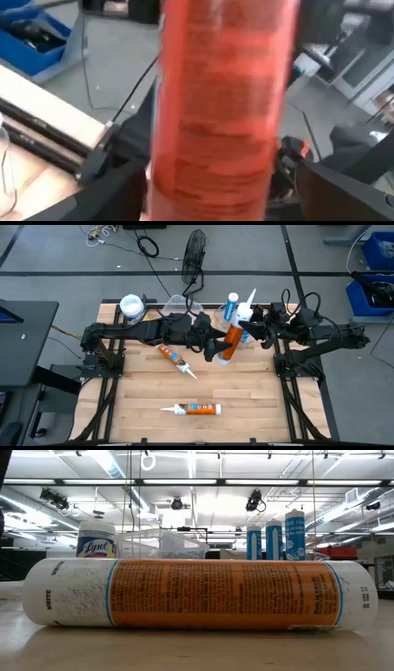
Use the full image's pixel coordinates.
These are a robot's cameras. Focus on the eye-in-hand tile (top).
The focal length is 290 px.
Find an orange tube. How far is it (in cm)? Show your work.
Pixel: (226, 121)
Edge pixels: (154, 114), (277, 125)
Size in pixels = √((277 - 154)² + (125 - 114)²) = 123 px
True size ≈ 4.2 cm
Depth = focal length × true size / size in pixels = 290 × 4.2 / 123 = 9.9 cm
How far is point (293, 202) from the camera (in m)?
0.546
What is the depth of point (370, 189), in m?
0.078
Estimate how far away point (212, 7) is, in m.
0.081
